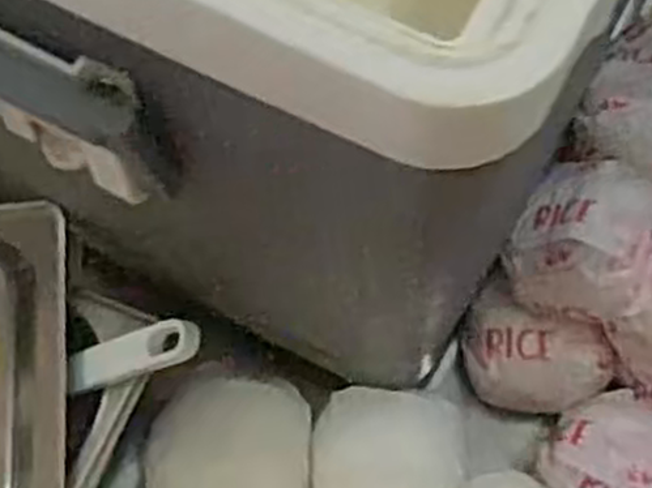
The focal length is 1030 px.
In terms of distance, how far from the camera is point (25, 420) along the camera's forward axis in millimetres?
466

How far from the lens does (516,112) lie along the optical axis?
28.2cm

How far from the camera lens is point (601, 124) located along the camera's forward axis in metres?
0.54

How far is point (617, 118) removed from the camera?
538mm

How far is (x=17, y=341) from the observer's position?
47.9 centimetres

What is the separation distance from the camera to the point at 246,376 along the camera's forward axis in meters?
0.55

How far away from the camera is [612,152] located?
54.5 cm

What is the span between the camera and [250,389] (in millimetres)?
538
